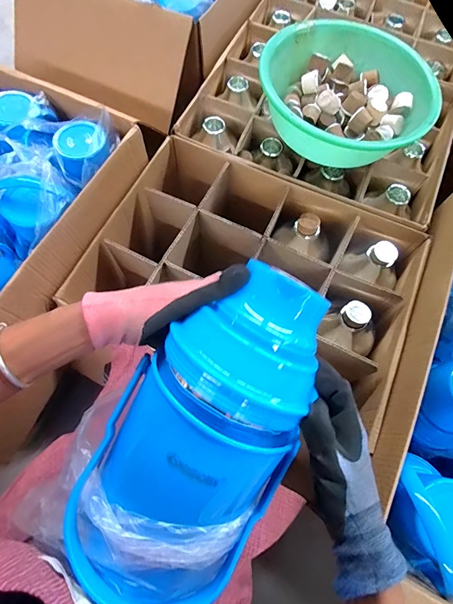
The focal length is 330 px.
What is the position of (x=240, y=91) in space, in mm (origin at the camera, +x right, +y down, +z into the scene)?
(34, -519, 813)

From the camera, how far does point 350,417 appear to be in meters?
0.295

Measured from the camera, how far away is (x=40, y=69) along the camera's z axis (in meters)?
1.046

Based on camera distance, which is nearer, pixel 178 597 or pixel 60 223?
pixel 178 597

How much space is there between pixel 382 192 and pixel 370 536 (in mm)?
685

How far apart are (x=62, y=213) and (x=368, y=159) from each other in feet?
1.992

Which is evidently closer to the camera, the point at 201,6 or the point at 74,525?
the point at 74,525

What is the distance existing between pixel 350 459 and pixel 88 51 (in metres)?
1.345

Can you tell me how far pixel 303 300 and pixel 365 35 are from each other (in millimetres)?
767

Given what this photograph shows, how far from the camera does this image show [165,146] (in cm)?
72.1

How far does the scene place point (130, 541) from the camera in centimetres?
25.7

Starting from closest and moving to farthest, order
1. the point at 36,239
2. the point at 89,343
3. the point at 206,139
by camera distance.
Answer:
the point at 89,343, the point at 36,239, the point at 206,139

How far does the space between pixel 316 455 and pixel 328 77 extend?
0.805 meters

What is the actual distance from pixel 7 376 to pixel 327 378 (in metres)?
0.288

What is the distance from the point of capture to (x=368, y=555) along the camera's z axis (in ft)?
0.818

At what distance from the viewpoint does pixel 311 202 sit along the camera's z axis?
2.276 feet

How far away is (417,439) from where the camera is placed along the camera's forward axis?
56.9cm

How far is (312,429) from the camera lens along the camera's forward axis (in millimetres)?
263

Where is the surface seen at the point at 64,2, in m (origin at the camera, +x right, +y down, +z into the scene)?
(-0.448, -0.828, 0.908)

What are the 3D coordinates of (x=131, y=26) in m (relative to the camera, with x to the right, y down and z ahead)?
(-0.301, -0.870, 1.040)

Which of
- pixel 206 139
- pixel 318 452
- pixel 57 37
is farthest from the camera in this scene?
pixel 57 37

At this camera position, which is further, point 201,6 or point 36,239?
point 201,6

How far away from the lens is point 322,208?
2.282ft
